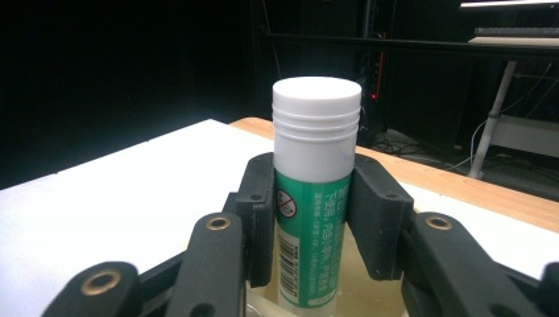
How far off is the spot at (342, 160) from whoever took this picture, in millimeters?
Roughly 83 millimeters.
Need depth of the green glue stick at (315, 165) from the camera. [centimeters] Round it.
It's 8 centimeters away.
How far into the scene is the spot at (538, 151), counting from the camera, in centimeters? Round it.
Depth: 131 centimeters.
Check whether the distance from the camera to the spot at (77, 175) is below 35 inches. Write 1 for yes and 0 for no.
1
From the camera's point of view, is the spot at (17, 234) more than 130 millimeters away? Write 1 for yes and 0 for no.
1
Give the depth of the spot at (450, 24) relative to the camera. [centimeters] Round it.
Roughly 149 centimeters.
